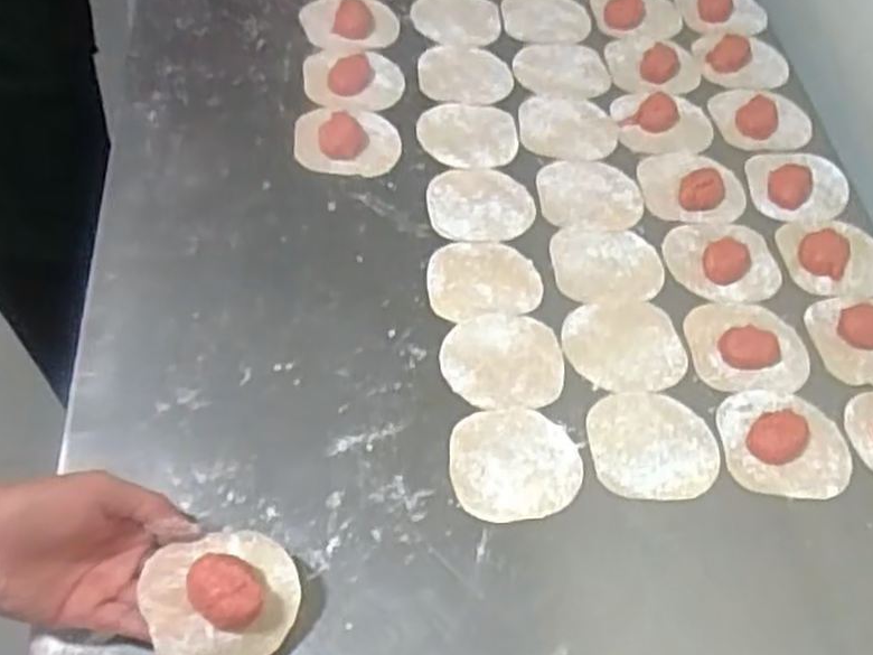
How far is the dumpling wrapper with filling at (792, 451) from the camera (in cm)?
59.4
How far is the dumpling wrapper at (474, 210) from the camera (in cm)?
70.9
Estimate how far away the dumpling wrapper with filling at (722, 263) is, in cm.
69.0
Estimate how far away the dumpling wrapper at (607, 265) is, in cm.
68.2
